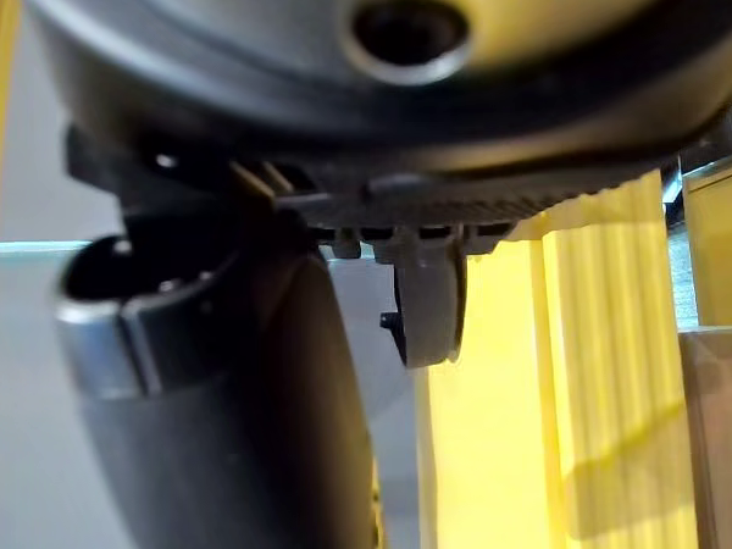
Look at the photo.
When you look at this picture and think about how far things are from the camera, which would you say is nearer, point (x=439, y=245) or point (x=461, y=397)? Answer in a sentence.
Checking point (x=439, y=245) against point (x=461, y=397), the one with less depth is point (x=439, y=245).
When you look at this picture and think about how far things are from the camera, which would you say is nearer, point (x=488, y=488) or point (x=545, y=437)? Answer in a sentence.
Checking point (x=488, y=488) against point (x=545, y=437), the one with less depth is point (x=545, y=437).
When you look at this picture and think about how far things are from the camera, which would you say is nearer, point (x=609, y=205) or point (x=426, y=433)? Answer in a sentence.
Checking point (x=609, y=205) against point (x=426, y=433), the one with less depth is point (x=609, y=205).
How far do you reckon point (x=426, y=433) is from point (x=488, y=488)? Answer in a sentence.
The estimated distance from point (x=488, y=488) to point (x=426, y=433) is 5.8 centimetres.
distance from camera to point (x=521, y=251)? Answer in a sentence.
Point (x=521, y=251) lies at roughly 10.7 centimetres from the camera.
